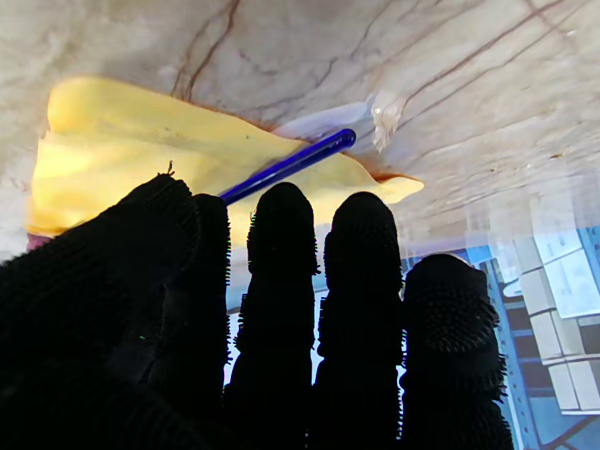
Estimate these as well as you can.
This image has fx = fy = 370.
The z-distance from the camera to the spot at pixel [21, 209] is 16 centimeters.
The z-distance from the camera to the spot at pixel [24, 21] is 7 centimeters.
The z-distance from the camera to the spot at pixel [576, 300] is 38 centimeters.
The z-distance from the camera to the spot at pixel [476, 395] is 10 centimeters.
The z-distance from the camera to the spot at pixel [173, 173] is 14 centimeters.
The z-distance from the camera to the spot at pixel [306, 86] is 10 centimeters.
